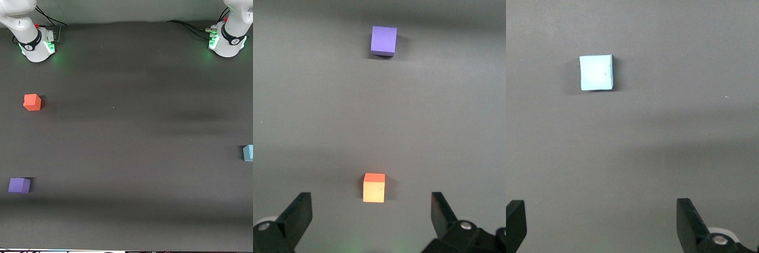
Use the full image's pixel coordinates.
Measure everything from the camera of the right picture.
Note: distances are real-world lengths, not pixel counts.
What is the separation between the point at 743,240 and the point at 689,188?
0.637ft

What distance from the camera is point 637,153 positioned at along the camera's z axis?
570 mm

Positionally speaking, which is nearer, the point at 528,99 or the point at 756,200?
the point at 528,99

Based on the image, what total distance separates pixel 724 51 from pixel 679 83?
10.6cm

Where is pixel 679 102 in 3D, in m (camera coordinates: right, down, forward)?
(0.097, -0.050, 0.543)

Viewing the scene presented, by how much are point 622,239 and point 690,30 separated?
19.40 inches

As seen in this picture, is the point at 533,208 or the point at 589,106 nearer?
the point at 589,106

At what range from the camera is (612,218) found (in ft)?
2.006

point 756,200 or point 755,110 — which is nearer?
point 755,110

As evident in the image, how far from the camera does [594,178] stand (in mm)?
583

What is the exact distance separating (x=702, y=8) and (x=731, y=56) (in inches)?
4.29

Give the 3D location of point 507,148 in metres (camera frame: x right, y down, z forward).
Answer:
(-0.276, 0.048, 0.560)

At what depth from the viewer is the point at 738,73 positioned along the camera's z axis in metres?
0.529

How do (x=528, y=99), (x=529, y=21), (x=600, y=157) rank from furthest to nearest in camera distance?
(x=600, y=157), (x=528, y=99), (x=529, y=21)

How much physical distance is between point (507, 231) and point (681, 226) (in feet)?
0.295

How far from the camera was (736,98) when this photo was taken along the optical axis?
54.3cm

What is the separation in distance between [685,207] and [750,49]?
18.57 inches

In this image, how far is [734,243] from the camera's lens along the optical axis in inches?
4.31

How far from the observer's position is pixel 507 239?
0.126m

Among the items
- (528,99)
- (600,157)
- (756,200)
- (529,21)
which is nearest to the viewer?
(529,21)

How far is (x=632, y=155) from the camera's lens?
0.571 meters

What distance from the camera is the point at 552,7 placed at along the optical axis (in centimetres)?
48.6

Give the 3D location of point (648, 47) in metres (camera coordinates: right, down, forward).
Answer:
(0.031, -0.156, 0.512)
